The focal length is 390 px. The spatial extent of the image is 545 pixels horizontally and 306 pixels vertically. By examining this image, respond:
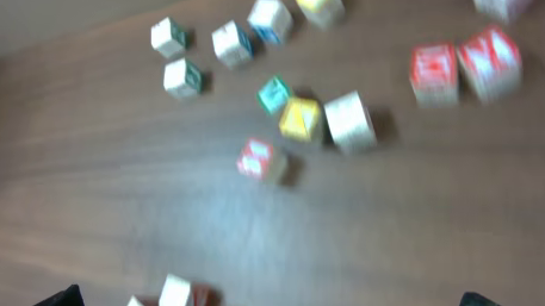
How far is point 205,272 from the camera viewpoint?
36.4 cm

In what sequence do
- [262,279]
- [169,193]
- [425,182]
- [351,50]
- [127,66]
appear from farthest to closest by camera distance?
[127,66] > [169,193] > [351,50] > [262,279] > [425,182]

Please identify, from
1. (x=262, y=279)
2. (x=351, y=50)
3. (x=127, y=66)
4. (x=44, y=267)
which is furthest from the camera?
(x=127, y=66)

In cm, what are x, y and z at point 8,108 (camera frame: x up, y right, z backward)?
(7.9, -47.1, -68.6)

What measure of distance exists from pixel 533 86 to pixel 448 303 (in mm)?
168

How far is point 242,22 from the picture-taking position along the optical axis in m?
0.46

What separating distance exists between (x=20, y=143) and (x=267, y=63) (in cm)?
45.9

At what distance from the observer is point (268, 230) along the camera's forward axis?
348 mm

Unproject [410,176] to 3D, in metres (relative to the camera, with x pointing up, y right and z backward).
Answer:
(-0.019, 0.108, -0.303)

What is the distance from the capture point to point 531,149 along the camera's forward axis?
0.27 metres

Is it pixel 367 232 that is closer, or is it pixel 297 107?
pixel 367 232

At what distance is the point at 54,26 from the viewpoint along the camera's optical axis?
0.65 metres

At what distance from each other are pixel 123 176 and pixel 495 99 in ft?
1.31

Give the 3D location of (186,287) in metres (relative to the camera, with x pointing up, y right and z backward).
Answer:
(-0.118, -0.075, -0.333)

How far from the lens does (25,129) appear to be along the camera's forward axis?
63.2 cm

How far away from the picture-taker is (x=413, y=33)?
0.34 m

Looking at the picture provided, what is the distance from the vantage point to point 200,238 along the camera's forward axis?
0.38 m

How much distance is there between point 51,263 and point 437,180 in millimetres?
464

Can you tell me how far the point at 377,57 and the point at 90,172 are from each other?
385 millimetres

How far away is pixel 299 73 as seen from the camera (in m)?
0.39

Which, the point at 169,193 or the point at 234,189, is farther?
the point at 169,193

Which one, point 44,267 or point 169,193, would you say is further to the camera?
point 44,267

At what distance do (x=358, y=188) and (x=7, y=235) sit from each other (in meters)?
0.52
